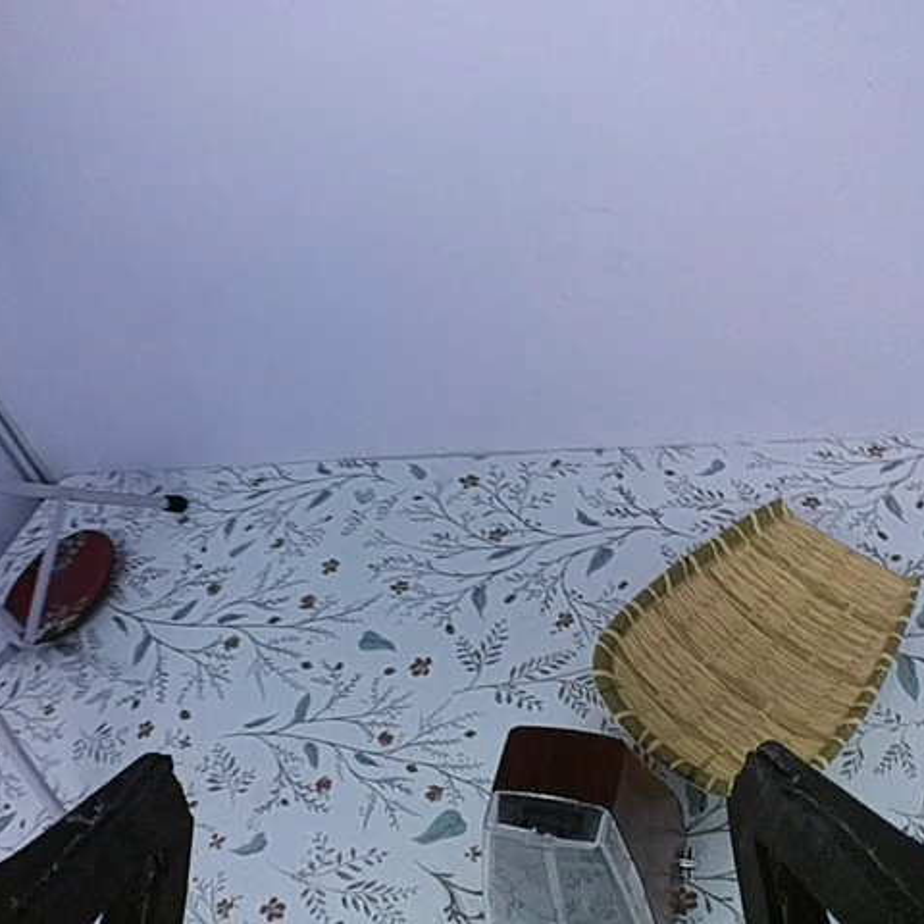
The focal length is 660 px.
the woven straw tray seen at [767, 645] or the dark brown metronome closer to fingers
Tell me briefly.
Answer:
Go with the dark brown metronome.
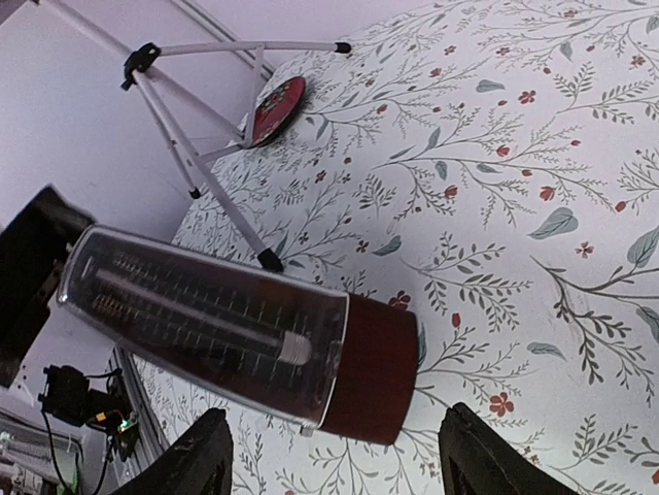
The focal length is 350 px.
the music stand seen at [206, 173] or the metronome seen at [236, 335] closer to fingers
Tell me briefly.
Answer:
Go with the metronome.
